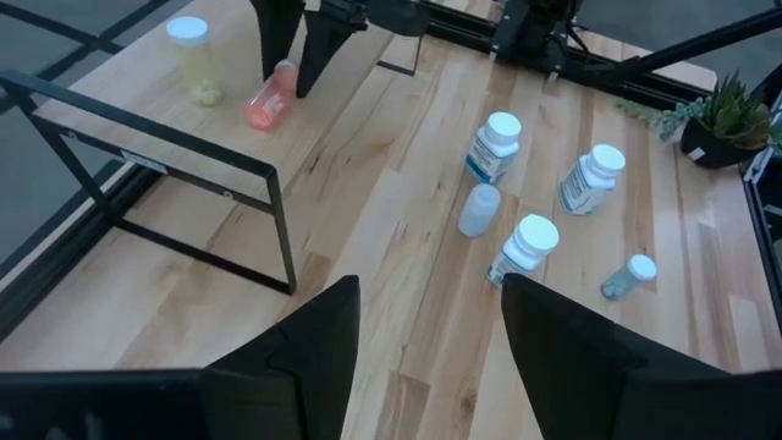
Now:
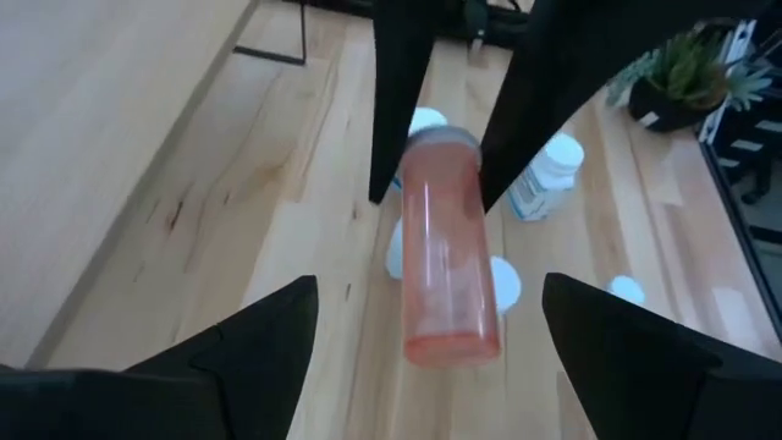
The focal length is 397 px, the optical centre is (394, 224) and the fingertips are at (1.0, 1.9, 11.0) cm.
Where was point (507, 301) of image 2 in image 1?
[547, 245]
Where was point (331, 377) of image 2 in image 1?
[410, 286]
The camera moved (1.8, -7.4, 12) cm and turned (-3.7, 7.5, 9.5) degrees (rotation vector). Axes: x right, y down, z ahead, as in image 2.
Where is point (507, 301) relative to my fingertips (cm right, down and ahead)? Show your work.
Same point in image 1: (547, 245)
Lens distortion: small
Without the rotation = (547, 245) rotated by (3.7, -7.5, -9.5) degrees = (489, 199)
Shift in y = 199 - 301 = -102 px
Pixels from centre = 199 - 224 = -25 px
Depth = (focal length × move down - pixels from centre × move ahead) / shift = (397 × (-7.4) - (-25) × 12) / (-102) = (-2937.8 - (-300)) / (-102) = -2637.8 / (-102) = 25.9 cm
Right of the camera = (x - centre x) × depth / focal length = (507 - 394) × 25.9 / 397 = 7.4 cm
Down from the camera = (y - centre y) × depth / focal length = (301 - 224) × 25.9 / 397 = 5.0 cm
Offset = (right, down, depth) - fingertips = (7.4, 5.0, 25.9) - (1.0, 1.9, 11.0) = (6.4, 3.1, 14.9) cm
Between the fingers? no
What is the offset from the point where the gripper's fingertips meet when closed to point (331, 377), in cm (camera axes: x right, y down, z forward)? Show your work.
Same point in image 1: (410, 286)
Lens distortion: small
Without the rotation = (410, 286) rotated by (3.7, -7.5, -9.5) degrees = (366, 261)
Shift in y = 261 - 377 = -116 px
Pixels from centre = 261 - 224 = 37 px
Depth = (focal length × move down - pixels from centre × move ahead) / shift = (397 × (-7.4) - 37 × 12) / (-116) = (-2937.8 - 444) / (-116) = -3381.8 / (-116) = 29.2 cm
Right of the camera = (x - centre x) × depth / focal length = (331 - 394) × 29.2 / 397 = -4.6 cm
Down from the camera = (y - centre y) × depth / focal length = (377 - 224) × 29.2 / 397 = 11.3 cm
Offset = (right, down, depth) - fingertips = (-4.6, 11.3, 29.2) - (1.0, 1.9, 11.0) = (-5.6, 9.4, 18.2) cm
Between the fingers? no
